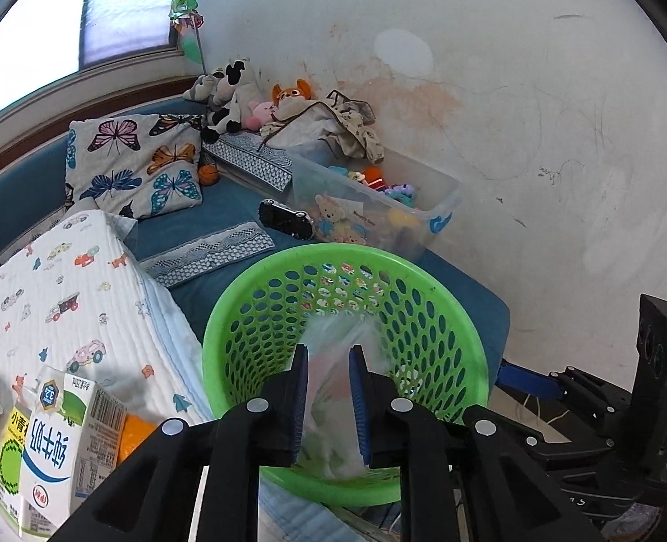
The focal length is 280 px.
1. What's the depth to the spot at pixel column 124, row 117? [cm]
Around 70.7 centimetres
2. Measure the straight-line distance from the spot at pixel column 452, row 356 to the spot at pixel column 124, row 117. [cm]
Around 122.3 centimetres
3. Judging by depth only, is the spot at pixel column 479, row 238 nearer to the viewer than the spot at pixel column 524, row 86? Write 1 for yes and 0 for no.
0
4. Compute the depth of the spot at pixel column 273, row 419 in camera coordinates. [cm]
Around 7.3 centimetres
